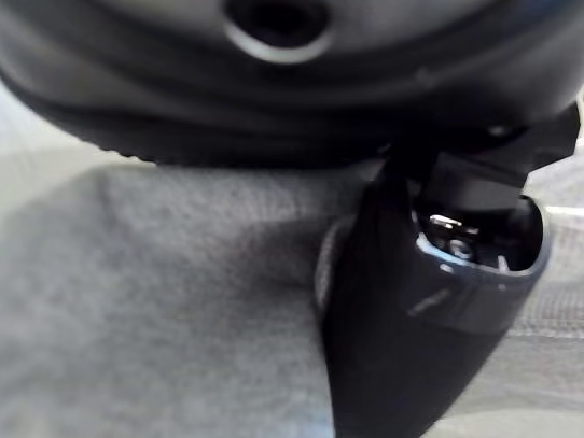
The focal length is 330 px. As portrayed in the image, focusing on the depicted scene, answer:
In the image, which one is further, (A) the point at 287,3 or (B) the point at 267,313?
(B) the point at 267,313

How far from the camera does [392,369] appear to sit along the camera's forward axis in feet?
0.232

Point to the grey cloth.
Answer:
(156, 330)

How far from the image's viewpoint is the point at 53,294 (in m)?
0.069

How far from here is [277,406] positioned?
0.061 metres

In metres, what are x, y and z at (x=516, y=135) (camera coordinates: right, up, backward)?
(0.045, 0.017, -0.063)

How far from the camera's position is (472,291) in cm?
6.0

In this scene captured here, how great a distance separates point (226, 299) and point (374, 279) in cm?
3.6

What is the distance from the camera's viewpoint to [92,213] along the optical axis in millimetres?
76

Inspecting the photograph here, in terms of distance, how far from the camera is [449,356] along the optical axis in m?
0.070

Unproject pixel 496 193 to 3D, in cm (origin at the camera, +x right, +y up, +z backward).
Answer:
(4.3, 0.5, -6.5)

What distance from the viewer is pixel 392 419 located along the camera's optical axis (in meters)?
0.079

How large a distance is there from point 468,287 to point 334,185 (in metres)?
0.037

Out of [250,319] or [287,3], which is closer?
[287,3]

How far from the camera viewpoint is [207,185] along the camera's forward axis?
0.256ft

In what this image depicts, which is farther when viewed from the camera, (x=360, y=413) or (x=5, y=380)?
(x=360, y=413)

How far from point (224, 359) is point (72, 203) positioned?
0.152 feet

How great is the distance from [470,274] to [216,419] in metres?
0.055
